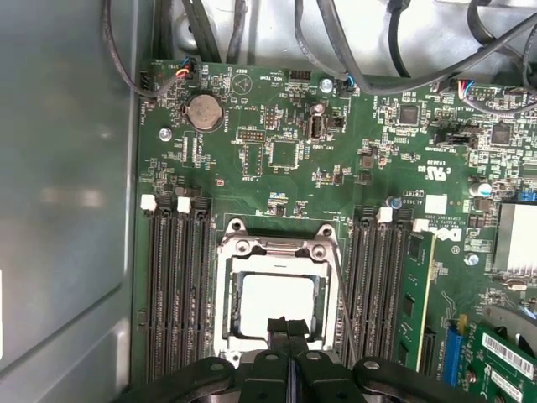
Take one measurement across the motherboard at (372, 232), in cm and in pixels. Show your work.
Physical size ≈ 24.3 cm
Edges: (136, 222), (531, 240)
Apparent size = √((531 - 136)² + (240 - 222)²) = 395 px
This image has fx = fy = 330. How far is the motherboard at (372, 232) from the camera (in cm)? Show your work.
Distance = focal length · physical size / apparent size = 330 · 24.3 / 395 = 20.3 cm
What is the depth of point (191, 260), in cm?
20.9
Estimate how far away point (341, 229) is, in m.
0.21
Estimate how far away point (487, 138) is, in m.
0.21
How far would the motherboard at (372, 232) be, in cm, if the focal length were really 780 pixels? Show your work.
Distance = focal length · physical size / apparent size = 780 · 24.3 / 395 = 48.0 cm
